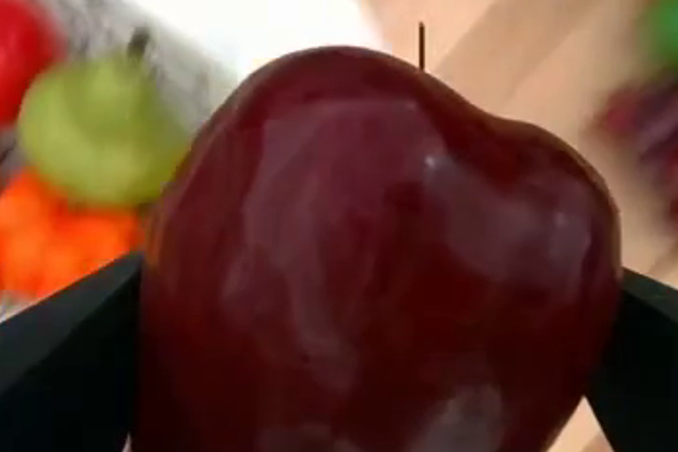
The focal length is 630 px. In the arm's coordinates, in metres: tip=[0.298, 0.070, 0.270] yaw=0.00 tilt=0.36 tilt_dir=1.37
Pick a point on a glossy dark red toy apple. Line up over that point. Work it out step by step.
Glossy dark red toy apple: at (383, 281)
Spot straight below the gripper: (362, 272)
Error right in the image ≈ -0.004 m
Error up in the image ≈ 0.006 m
Image right, in the arm's axes = (cos(yaw), sin(yaw)) = (cos(0.00), sin(0.00)) = (1.000, 0.000)
Image up, in the arm's axes = (-sin(yaw), cos(yaw)) = (0.000, 1.000)
Move = error right · image right + error up · image up = -0.004 · (1.000, 0.000) + 0.006 · (0.000, 1.000) = (-0.004, 0.006) m
Goal = tip + move = (0.298, 0.070) + (-0.004, 0.006) = (0.294, 0.076) m
Length of the move = √((-0.004)² + 0.006²) = 0.007 m
Lined up before the move (within 0.02 m)? 0.007 < 0.02, so yes
